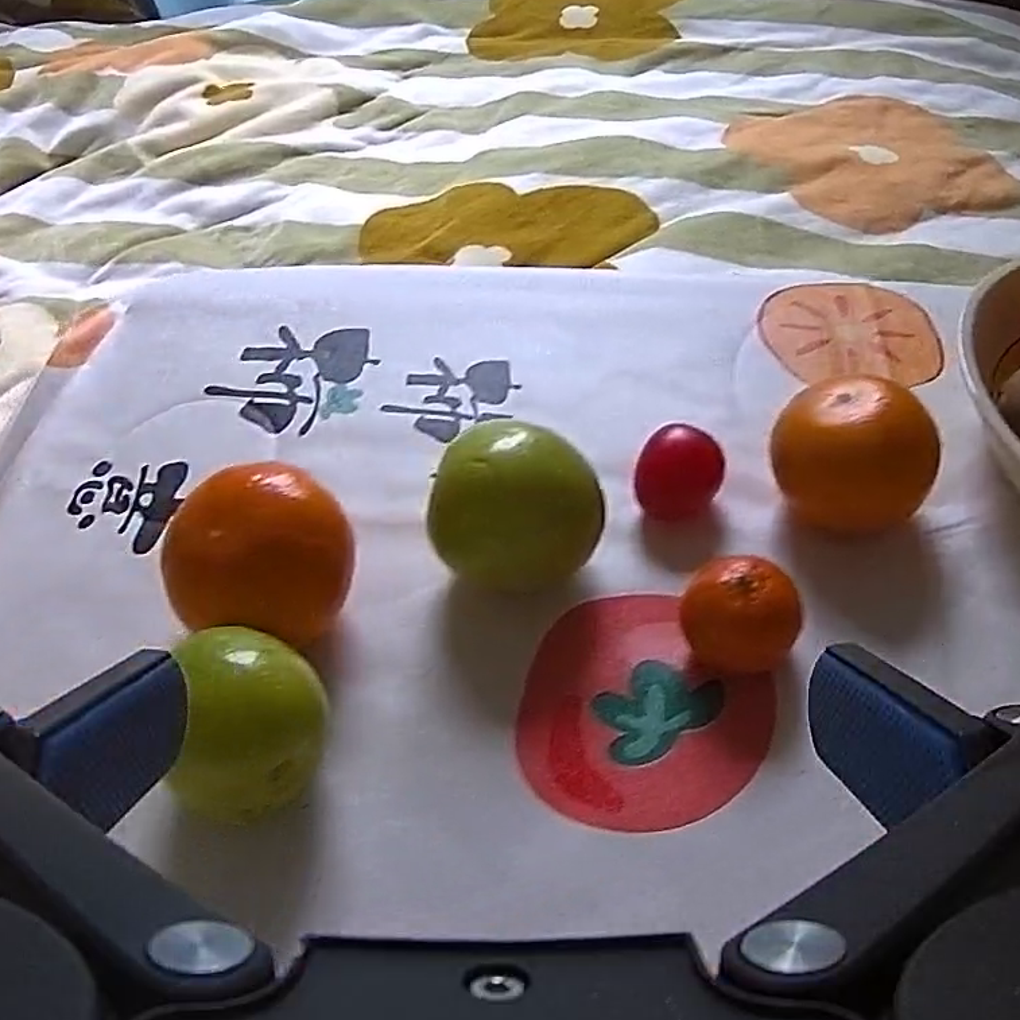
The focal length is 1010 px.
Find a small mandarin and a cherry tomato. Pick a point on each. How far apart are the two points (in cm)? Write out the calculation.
Small mandarin: pixel (740, 611), depth ~ 28.0 cm
Cherry tomato: pixel (678, 469), depth ~ 33.4 cm
Gap in the image plane ~ 4.0 cm
Depth gap = 33.4 - 28.0 = 5.4 cm
Distance = sqrt(gap in the image plane**2 + depth gap**2) = sqrt(4.0**2 + 5.4**2) = 6.7 cm
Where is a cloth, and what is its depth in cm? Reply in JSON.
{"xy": [1004, 632], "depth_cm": 29.3}
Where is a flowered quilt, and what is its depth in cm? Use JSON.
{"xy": [514, 131], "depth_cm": 98.5}
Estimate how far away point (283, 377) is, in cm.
41.6
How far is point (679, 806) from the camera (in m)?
0.262
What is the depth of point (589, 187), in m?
0.878
